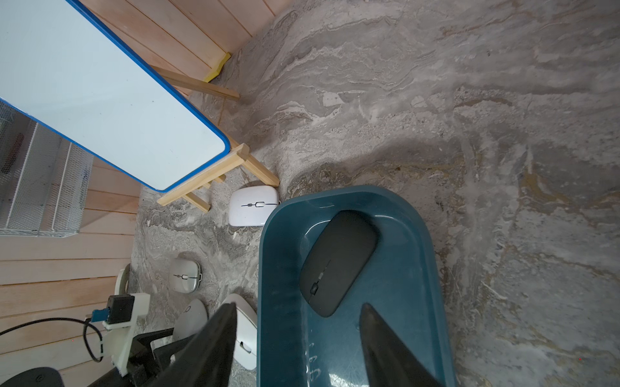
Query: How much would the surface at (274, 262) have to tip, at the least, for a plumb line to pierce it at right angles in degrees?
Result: 81 degrees
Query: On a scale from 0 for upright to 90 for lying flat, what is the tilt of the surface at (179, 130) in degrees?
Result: 24 degrees
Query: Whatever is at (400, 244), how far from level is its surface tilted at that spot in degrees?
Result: 6 degrees
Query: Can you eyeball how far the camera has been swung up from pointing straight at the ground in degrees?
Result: 36 degrees
